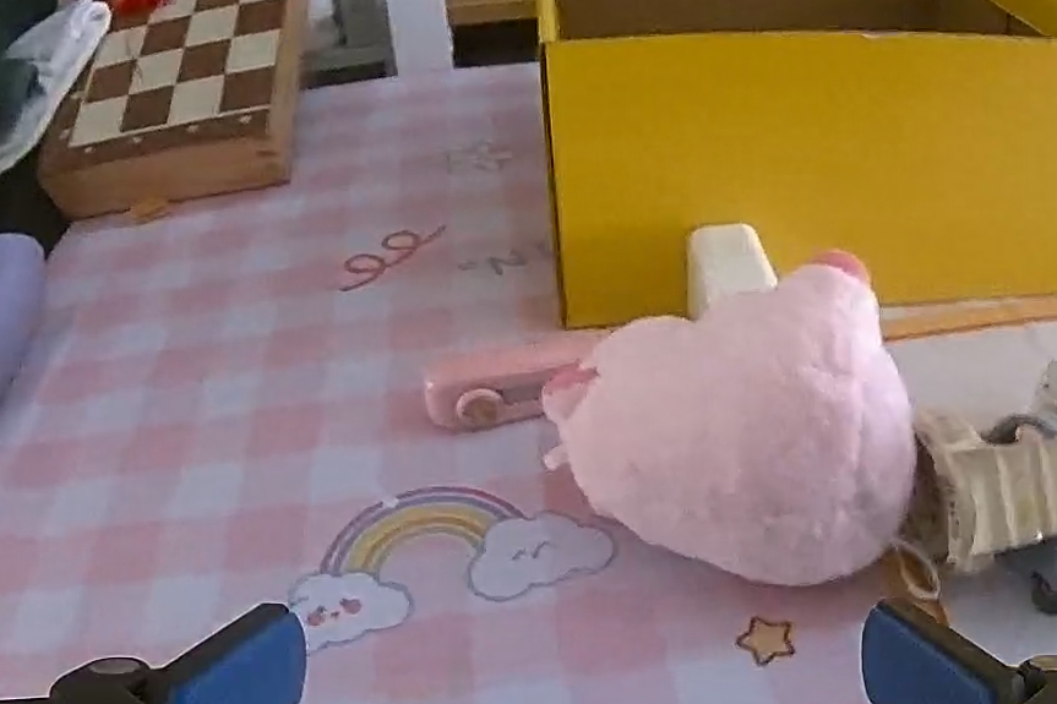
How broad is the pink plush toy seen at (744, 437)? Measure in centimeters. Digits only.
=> 9.3
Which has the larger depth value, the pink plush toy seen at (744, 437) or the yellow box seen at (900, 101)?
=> yellow box
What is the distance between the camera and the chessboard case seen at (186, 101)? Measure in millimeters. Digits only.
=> 459
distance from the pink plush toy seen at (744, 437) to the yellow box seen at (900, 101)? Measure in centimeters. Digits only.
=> 16.5
